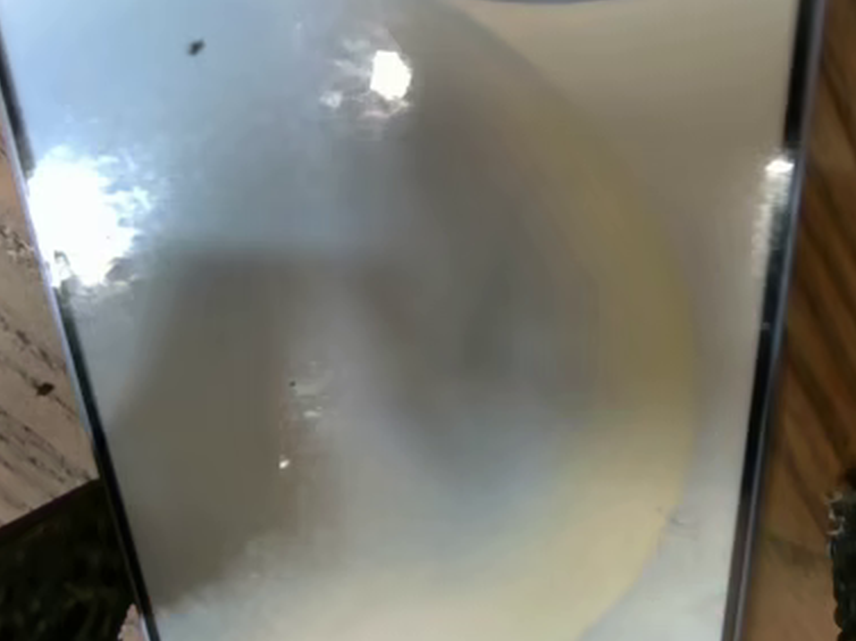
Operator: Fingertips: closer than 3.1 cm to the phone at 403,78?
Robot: No.
